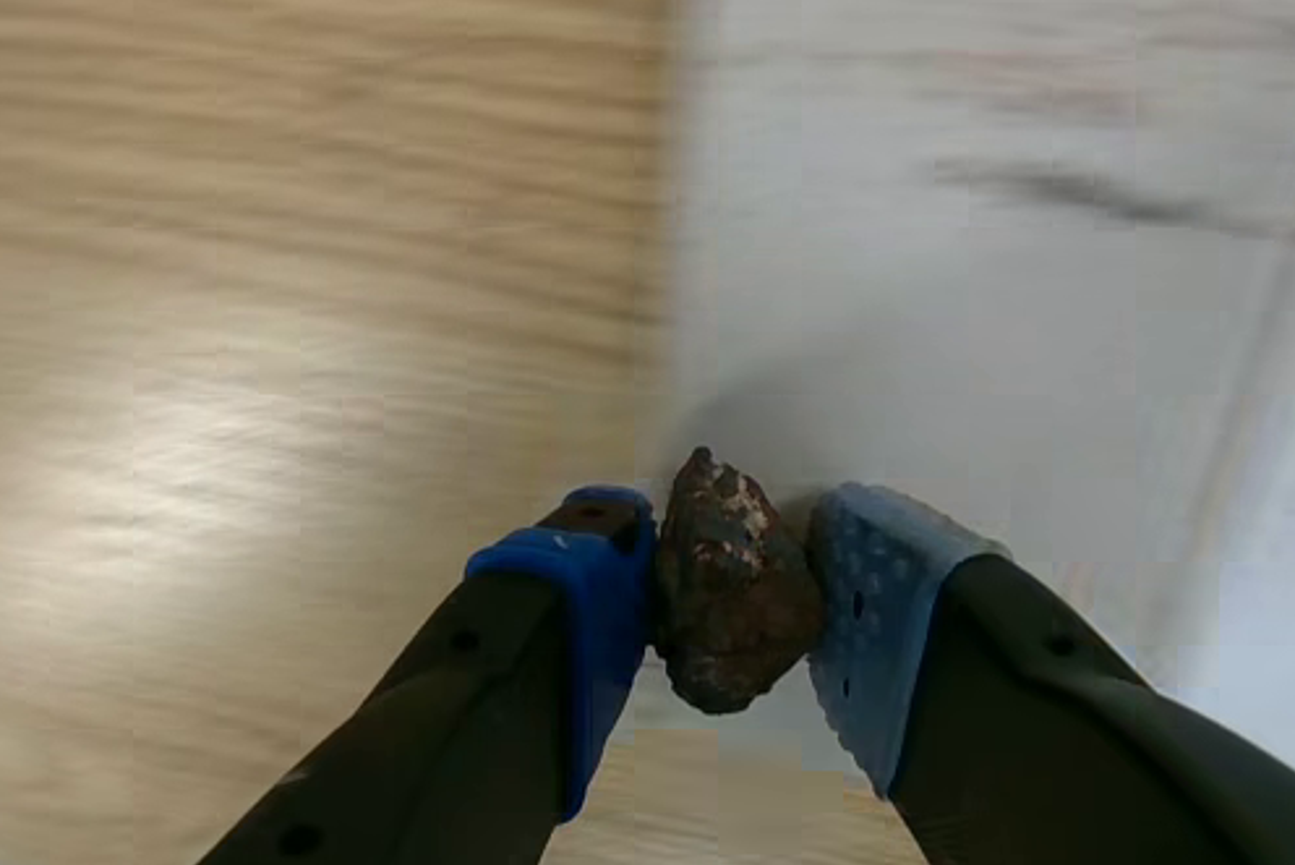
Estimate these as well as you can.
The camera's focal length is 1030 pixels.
Suppose the lens faces south horizontally: is the streak plate near 949,338 more to the east or west of the image centre? Return JSON.
Answer:
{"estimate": "west"}
After a quarter turn to the left, which edge would the streak plate near 949,338 be closer to, the bottom or top? Return JSON.
Answer:
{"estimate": "top"}
